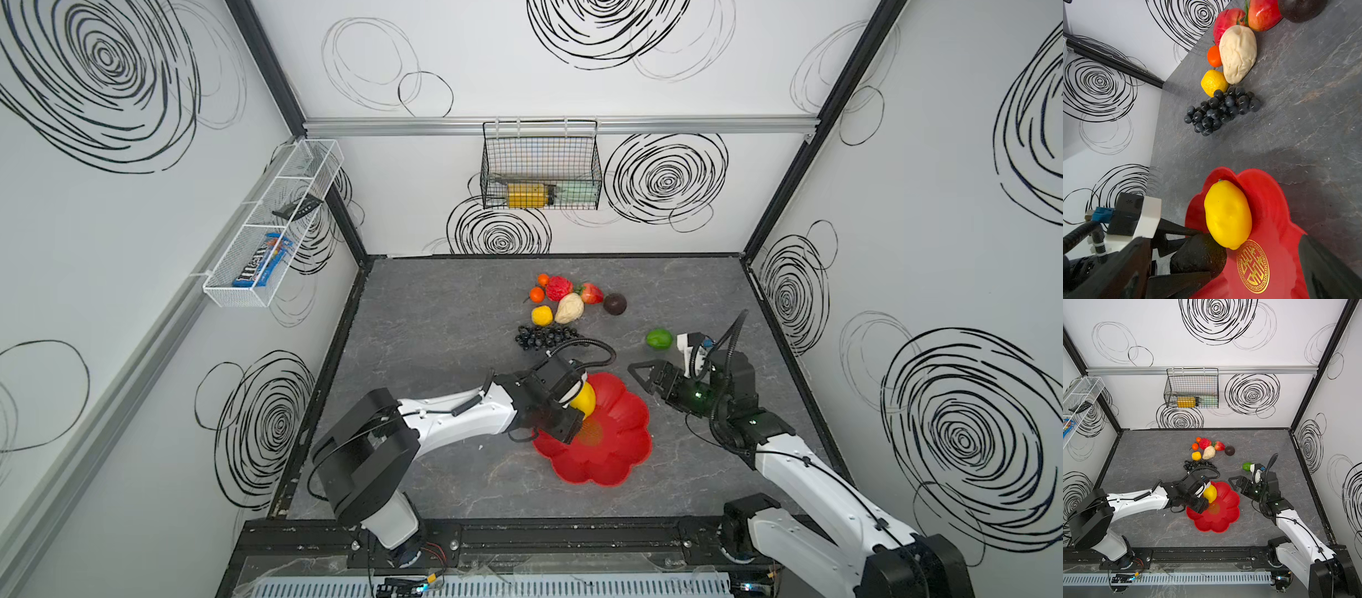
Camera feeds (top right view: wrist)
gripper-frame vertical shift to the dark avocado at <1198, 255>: down 13.1 centimeters
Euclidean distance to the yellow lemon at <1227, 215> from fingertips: 11.4 centimeters
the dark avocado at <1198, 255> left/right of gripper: left
